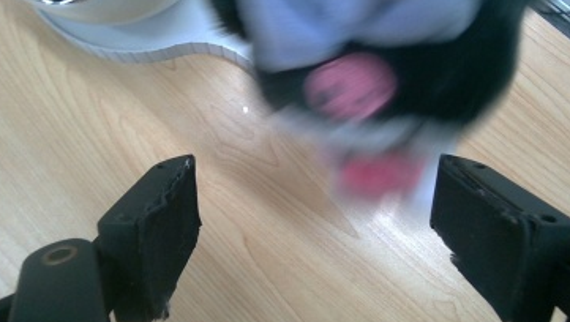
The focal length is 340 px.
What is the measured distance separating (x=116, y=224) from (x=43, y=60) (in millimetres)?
234

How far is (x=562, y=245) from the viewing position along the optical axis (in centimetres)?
6.7

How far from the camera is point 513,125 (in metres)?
0.246

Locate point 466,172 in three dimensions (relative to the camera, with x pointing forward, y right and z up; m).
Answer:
(0.088, 0.047, -0.003)

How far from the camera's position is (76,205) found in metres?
0.225

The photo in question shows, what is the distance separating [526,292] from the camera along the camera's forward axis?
70 mm

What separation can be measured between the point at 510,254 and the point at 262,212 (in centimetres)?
17.0

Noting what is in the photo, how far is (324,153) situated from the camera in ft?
0.775

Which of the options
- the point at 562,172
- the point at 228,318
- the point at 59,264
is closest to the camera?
the point at 59,264

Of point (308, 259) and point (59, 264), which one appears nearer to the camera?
point (59, 264)

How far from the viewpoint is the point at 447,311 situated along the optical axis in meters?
0.225

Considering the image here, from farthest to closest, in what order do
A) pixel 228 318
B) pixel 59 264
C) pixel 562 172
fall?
1. pixel 562 172
2. pixel 228 318
3. pixel 59 264

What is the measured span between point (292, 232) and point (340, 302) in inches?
2.13

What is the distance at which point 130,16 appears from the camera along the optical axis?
201 mm

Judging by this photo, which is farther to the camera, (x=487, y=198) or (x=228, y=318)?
(x=228, y=318)

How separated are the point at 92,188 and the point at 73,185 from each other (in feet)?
0.042

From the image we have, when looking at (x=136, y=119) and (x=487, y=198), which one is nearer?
(x=487, y=198)

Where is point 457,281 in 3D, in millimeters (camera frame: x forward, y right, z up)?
(228, 115, -81)

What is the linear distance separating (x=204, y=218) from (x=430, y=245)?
152 millimetres

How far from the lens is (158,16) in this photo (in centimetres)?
23.3

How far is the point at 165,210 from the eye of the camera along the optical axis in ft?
0.259

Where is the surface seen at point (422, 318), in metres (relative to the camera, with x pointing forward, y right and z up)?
(0.224, 0.090, -0.103)

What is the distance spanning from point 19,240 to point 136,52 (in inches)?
5.69
